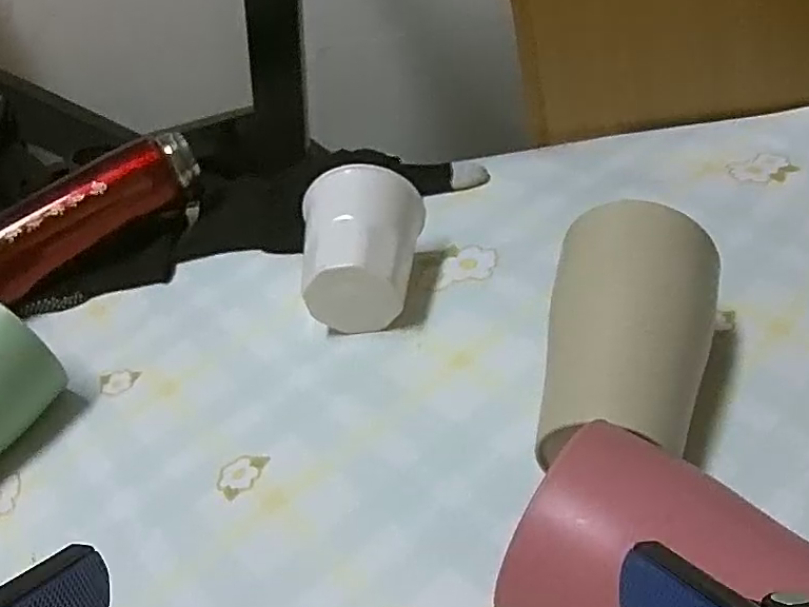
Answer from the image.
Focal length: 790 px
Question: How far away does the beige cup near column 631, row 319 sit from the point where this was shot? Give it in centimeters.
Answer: Approx. 27.9 cm.

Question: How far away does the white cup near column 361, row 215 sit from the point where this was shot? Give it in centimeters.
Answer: Approx. 38.3 cm.

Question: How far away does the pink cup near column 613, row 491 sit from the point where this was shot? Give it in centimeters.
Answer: Approx. 21.4 cm.

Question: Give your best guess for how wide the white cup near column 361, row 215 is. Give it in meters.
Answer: Approx. 0.055 m.

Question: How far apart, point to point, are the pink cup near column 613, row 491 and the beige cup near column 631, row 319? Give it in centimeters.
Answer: Approx. 8.7 cm.

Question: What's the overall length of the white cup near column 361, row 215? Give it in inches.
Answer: Approx. 3.4 in.

